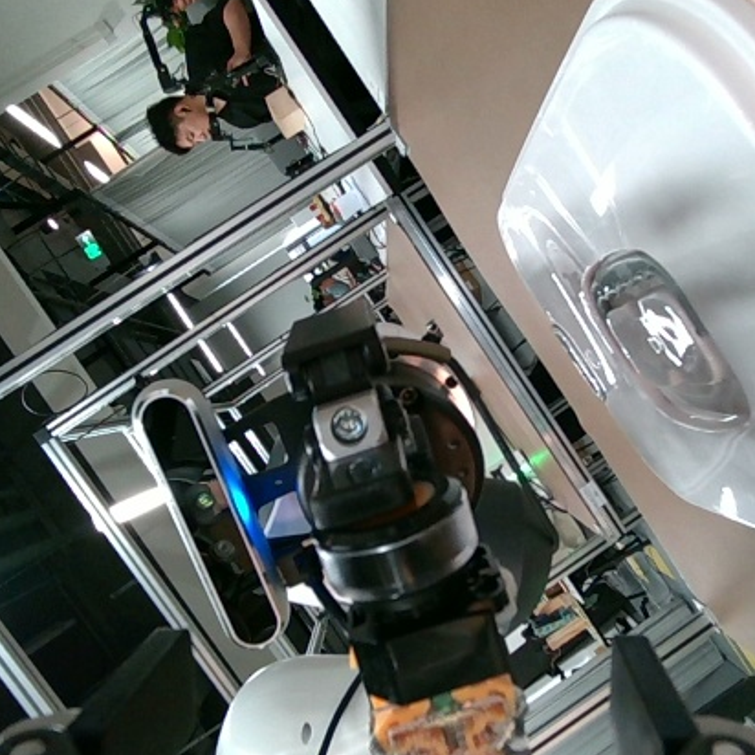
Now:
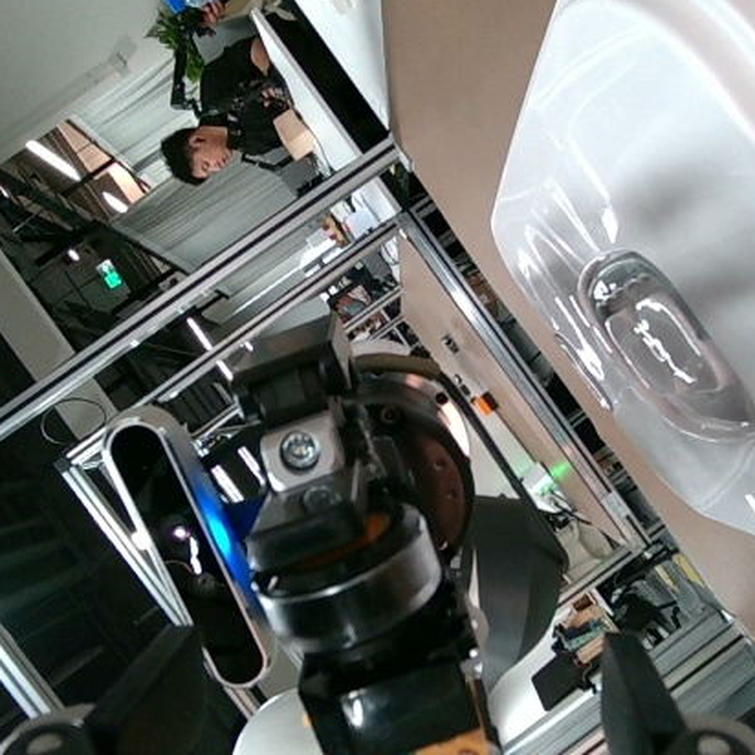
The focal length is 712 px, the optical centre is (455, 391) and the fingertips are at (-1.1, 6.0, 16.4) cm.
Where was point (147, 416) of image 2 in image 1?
[175, 389]
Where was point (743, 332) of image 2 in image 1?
[741, 331]
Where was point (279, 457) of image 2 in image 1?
[330, 430]
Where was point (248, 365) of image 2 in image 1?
[298, 346]
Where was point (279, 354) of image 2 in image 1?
[327, 336]
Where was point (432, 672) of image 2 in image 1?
[470, 622]
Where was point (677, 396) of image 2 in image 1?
[670, 388]
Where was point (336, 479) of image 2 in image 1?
[381, 451]
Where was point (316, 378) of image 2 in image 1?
[360, 359]
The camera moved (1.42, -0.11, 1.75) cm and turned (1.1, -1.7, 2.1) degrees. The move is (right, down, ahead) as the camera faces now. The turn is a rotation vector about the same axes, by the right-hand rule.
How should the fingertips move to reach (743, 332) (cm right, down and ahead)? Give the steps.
Same point in image 1: (741, 331)
Lens distortion: small
Without the rotation = (741, 331) rotated by (-1.1, 1.7, -2.1) degrees = (763, 333)
Shift in x = 763 - 743 = 20 px
Pixels from centre = 763 - 455 = 308 px
Depth = (focal length · move right - pixels from centre · move ahead) / shift = (712 · 1.42 - 308 · 1.75) / 20 = (1011.04 - 539) / 20 = 472.04 / 20 = 23.6 cm
Right of the camera = (x - centre x) · depth / focal length = (743 - 455) · 23.6 / 712 = 9.5 cm
Down from the camera = (y - centre y) · depth / focal length = (332 - 391) · 23.6 / 712 = -2.0 cm
From the fingertips = (right, down, depth) - fingertips = (9.5, -2.0, 23.6) - (-1.1, 6.0, 16.4) = (10.6, -8.0, 7.2) cm
Between the fingers? no
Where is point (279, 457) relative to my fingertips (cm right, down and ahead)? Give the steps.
Same point in image 1: (330, 430)
Lens distortion: small
Without the rotation = (330, 430) rotated by (-1.1, 1.7, -2.1) degrees = (353, 448)
Shift in x = 353 - 279 = 74 px
Pixels from centre = 353 - 455 = -102 px
Depth = (focal length · move right - pixels from centre · move ahead) / shift = (712 · 1.42 - (-102) · 1.75) / 74 = (1011.04 - (-178.5)) / 74 = 1189.54 / 74 = 16.1 cm
Right of the camera = (x - centre x) · depth / focal length = (279 - 455) · 16.1 / 712 = -4.0 cm
Down from the camera = (y - centre y) · depth / focal length = (457 - 391) · 16.1 / 712 = 1.5 cm
From the fingertips = (right, down, depth) - fingertips = (-4.0, 1.5, 16.1) - (-1.1, 6.0, 16.4) = (-2.9, -4.5, -0.3) cm
Between the fingers? no
